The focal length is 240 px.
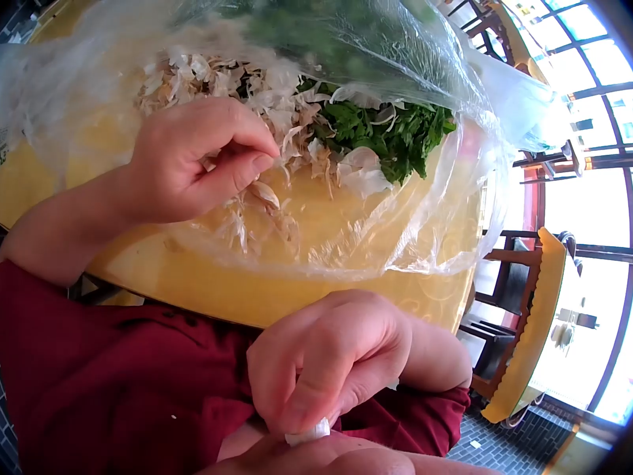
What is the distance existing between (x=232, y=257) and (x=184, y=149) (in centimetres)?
12.9

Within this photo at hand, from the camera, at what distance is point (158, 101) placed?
0.160 m

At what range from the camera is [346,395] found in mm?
96

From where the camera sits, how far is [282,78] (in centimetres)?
16.6

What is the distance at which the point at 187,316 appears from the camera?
199mm

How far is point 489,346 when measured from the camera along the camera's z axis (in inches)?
34.49

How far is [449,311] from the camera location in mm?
310

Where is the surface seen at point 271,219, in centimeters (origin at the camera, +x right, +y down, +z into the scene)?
(-4.2, -1.7, 22.6)

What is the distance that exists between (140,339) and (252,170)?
0.483 ft

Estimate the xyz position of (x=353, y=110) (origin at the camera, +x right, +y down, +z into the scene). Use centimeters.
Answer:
(3.7, -12.1, 20.8)

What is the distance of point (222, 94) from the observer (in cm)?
17.6

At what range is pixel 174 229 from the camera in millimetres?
202

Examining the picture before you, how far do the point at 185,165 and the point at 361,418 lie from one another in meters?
0.247

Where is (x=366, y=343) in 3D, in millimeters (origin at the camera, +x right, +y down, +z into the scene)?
(21, 43, 90)

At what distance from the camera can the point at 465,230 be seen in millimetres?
309

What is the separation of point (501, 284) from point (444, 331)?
1.000m
